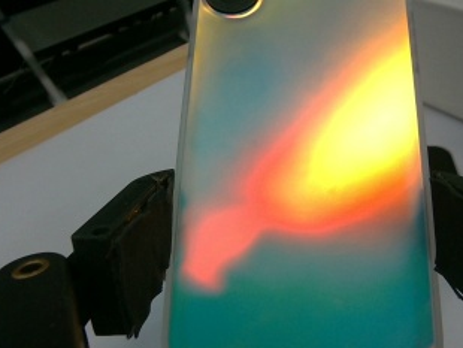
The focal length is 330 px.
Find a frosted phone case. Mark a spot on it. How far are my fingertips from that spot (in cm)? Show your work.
Where the fingertips would meet: pixel (298, 201), depth ≈ 11.4 cm
Frosted phone case: pixel (302, 272), depth ≈ 7.8 cm
Ahead = object depth - fingertip depth = 7.8 - 11.4 = -3.6 cm
Right of the fingertips ≈ -0.2 cm
Down from the fingertips ≈ 1.5 cm
Distance = sqrt(ahead^2 + right^2 + down^2) = sqrt((-3.6)^2 + (-0.2)^2 + 1.5^2) = 3.9 cm
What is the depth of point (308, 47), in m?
0.091
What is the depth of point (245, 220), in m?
0.081
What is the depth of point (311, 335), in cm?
7.5
